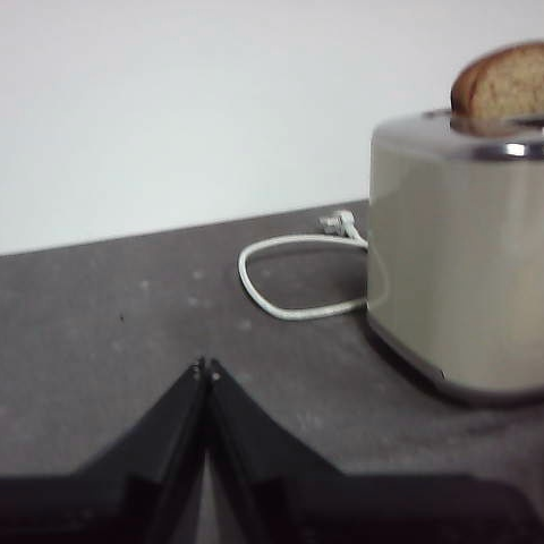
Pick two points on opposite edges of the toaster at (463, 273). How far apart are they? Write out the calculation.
Real size ~ 16.9 cm
Opposite edges: (463, 134), (463, 396)
Size in the image = 396 - 134 = 262 px
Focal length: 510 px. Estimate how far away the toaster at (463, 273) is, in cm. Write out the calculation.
Depth = focal length * real size / size in the image = 510 * 16.9 / 262 = 32.9 cm
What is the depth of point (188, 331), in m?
0.499
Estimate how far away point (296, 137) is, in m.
0.791
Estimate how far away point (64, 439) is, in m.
0.371
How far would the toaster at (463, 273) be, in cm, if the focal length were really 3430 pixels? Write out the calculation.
Depth = focal length * real size / size in the image = 3430 * 16.9 / 262 = 221.2 cm
